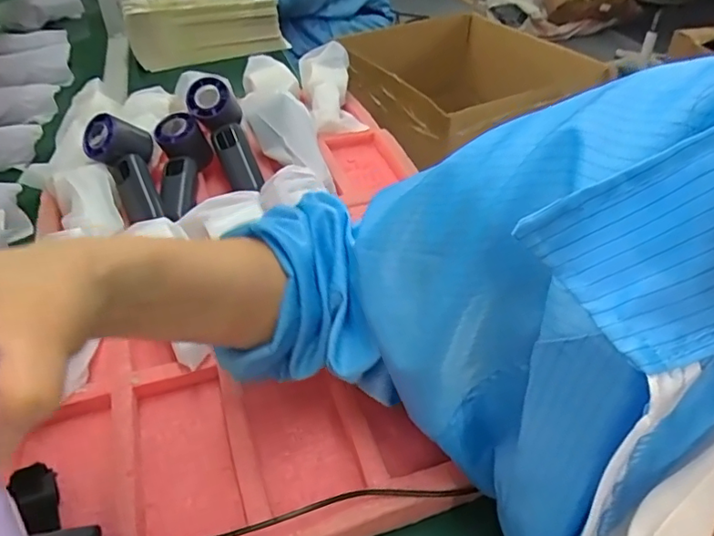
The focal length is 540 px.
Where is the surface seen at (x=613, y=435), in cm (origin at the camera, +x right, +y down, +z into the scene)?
(9.9, 6.4, 20.9)

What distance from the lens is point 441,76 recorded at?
1.40m

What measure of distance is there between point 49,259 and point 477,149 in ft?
0.69

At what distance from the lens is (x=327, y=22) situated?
1.37 meters

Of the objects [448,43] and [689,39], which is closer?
[448,43]

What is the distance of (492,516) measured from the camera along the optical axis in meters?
0.39

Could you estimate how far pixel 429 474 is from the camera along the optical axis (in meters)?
0.37

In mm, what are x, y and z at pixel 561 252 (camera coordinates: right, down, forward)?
(74, -6, 196)

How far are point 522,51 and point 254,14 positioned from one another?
2.671 ft

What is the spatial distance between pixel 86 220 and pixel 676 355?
49.0 cm

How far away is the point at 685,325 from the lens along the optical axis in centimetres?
17.3

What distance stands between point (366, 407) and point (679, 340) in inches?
11.06

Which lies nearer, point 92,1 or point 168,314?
point 168,314

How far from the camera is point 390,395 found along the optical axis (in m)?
0.39

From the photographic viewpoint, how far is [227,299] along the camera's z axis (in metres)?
0.33

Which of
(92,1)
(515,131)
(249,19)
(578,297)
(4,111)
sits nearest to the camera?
(578,297)

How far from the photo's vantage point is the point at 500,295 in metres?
0.27

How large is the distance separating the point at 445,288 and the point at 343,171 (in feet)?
1.44

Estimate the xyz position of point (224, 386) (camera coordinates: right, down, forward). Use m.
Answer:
(-0.103, 0.093, 0.421)

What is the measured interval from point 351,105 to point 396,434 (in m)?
0.55

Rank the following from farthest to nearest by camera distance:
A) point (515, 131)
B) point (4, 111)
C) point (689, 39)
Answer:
point (689, 39) > point (4, 111) > point (515, 131)

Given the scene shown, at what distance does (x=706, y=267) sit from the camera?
16.8 cm

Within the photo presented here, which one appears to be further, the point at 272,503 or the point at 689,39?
the point at 689,39
